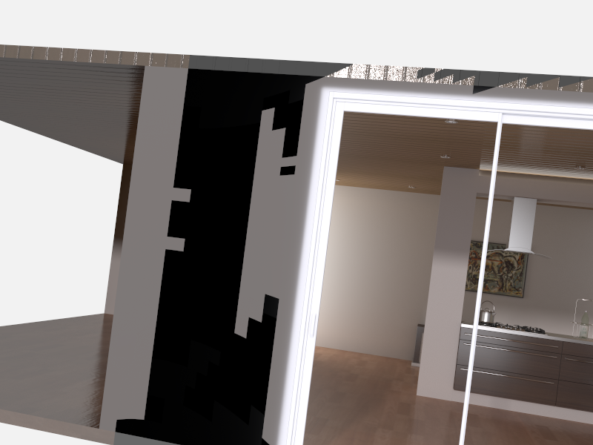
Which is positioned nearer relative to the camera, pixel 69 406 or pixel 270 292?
pixel 270 292

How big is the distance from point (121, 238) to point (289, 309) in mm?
7806

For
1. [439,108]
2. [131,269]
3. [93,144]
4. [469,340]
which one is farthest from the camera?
[93,144]

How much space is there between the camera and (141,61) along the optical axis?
489cm

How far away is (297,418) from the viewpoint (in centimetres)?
450

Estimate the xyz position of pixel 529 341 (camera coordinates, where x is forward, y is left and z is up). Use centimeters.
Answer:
(741, -261, -133)

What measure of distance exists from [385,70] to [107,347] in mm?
5407

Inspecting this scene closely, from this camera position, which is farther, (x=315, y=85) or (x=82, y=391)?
(x=82, y=391)

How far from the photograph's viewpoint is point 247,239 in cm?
463

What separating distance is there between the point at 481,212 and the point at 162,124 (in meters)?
6.95

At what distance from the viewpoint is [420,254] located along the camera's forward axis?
35.0 ft

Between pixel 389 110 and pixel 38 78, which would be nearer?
pixel 389 110

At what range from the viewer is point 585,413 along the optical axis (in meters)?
7.31

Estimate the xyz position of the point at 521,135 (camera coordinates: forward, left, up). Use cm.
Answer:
(571, -192, 74)

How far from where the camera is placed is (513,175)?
7681mm

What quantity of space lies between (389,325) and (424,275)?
39.0 inches

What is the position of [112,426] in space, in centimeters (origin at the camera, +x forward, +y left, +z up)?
(473, 135, -150)

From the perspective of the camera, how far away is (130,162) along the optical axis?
11419 mm

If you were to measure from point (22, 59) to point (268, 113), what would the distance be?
2.06 m

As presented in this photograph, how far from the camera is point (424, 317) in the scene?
10.6 metres

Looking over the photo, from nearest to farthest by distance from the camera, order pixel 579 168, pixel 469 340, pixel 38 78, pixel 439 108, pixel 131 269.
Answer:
1. pixel 439 108
2. pixel 131 269
3. pixel 38 78
4. pixel 579 168
5. pixel 469 340

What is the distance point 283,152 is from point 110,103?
2.59 metres

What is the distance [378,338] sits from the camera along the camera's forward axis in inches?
421
